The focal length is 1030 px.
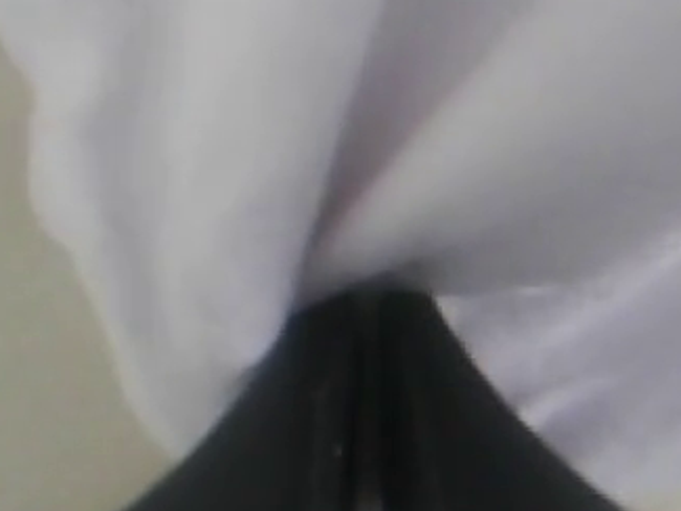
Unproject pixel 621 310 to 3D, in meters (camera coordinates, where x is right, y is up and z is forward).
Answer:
(0.037, -0.007, 0.135)

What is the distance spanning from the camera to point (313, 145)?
0.117 meters

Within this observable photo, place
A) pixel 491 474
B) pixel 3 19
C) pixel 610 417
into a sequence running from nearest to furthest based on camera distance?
1. pixel 491 474
2. pixel 3 19
3. pixel 610 417

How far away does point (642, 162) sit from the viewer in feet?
0.409

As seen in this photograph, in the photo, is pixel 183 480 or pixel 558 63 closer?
pixel 183 480

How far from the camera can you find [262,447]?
3.54 inches

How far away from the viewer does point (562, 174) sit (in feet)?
0.405

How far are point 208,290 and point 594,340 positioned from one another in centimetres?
5.1

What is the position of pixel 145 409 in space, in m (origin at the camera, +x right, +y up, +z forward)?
(-0.024, -0.019, 0.129)

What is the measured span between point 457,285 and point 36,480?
57 millimetres

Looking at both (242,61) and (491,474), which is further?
(242,61)

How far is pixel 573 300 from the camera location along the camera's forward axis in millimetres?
133

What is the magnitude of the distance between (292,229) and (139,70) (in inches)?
1.00

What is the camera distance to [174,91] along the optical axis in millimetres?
113

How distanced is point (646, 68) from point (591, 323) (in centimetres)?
3.5

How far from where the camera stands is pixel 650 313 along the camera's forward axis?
136 mm

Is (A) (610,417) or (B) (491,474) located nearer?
(B) (491,474)

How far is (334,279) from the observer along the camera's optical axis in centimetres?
12.6

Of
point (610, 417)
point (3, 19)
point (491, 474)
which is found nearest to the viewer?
point (491, 474)

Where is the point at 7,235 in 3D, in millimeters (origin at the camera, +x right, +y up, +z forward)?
(-37, 2, 116)

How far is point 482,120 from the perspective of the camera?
0.394 feet

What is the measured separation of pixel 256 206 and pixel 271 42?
0.063 ft
